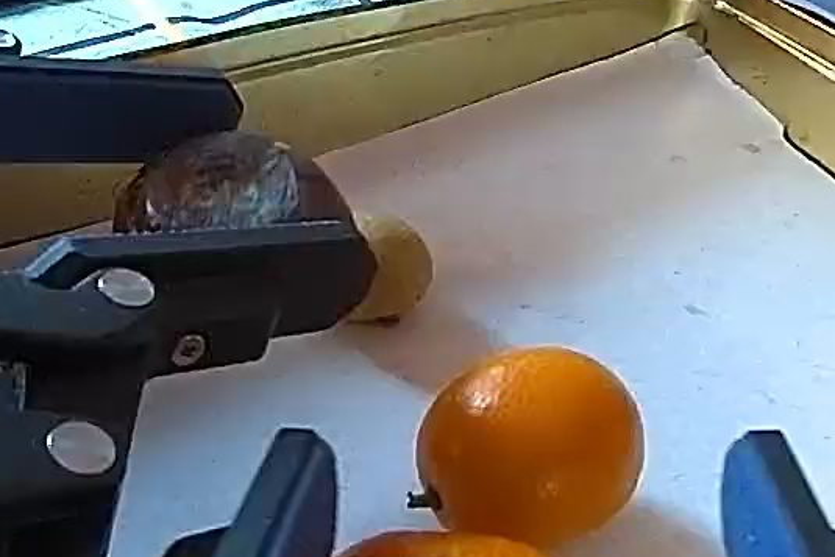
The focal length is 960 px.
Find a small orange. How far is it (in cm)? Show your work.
Position in the image: (532, 443)
Endpoints: (421, 422), (642, 464)
Span in the image = √((642 - 421)² + (464 - 422)²) = 225 px
Physical span ≈ 3.8 cm
Depth = focal length × physical span / span in the image = 960 × 3.8 / 225 = 16.2 cm
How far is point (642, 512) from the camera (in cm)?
18.2
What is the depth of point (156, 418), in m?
0.177
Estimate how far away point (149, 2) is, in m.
0.330
